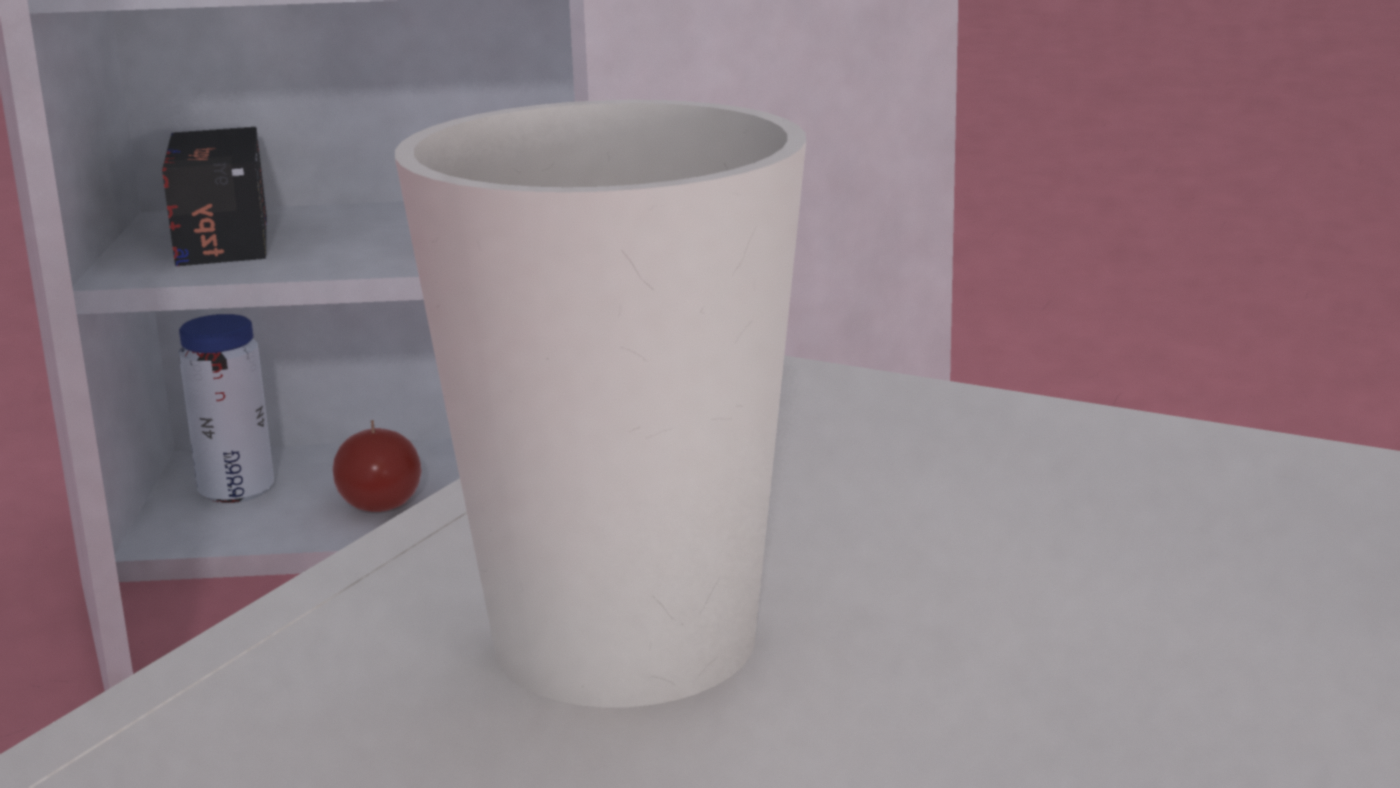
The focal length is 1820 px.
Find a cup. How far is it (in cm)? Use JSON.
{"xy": [611, 376], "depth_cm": 27.8}
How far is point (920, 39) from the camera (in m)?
1.213
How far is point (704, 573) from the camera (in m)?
0.300
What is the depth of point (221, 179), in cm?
131.5
